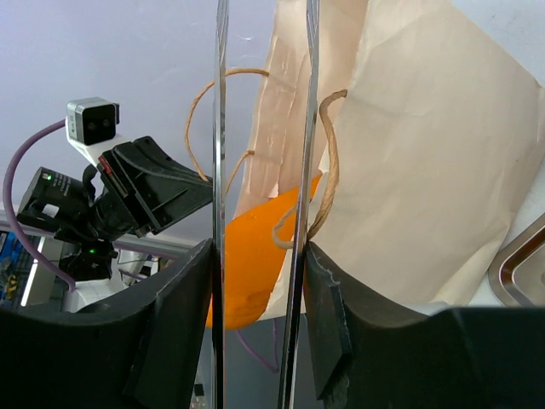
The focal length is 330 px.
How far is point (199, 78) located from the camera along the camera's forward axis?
2.155 feet

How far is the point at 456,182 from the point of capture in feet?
0.93

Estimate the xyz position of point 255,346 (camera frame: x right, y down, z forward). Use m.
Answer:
(-0.037, 0.298, 0.725)

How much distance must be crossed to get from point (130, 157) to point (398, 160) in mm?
260

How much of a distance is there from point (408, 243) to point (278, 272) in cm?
12.2

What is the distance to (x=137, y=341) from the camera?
2.51 inches

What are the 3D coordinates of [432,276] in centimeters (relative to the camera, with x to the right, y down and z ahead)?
(16.8, 7.0, 34.8)

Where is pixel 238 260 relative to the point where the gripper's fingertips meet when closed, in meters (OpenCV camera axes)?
(-0.021, 0.025, 0.122)

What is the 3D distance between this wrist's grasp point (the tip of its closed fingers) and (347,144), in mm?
112

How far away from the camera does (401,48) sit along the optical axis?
22.2 cm

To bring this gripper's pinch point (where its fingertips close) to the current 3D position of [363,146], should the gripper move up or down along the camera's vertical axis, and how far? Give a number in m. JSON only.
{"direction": "up", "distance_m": 0.060}

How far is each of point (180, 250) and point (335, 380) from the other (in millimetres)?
871

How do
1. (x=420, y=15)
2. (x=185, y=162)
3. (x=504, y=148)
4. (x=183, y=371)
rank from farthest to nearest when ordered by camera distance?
(x=185, y=162) > (x=504, y=148) > (x=420, y=15) > (x=183, y=371)

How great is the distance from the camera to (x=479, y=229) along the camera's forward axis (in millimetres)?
328

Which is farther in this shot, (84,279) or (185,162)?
(185,162)

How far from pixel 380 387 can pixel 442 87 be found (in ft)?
0.82

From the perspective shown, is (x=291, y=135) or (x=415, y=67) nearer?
(x=415, y=67)

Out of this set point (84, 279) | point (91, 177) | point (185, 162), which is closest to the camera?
point (91, 177)

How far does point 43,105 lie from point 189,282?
0.67 m

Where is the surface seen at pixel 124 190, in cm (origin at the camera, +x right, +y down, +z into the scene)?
(-15.3, -2.0, 34.4)

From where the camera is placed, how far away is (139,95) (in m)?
0.64

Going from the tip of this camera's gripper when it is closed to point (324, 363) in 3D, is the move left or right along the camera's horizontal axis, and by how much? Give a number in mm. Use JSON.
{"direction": "right", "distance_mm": 20}

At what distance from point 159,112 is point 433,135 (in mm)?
567

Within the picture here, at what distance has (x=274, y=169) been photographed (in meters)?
0.33

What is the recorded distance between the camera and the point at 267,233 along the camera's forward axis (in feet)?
0.94

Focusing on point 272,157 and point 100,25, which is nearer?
point 272,157

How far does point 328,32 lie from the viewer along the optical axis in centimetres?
31.5
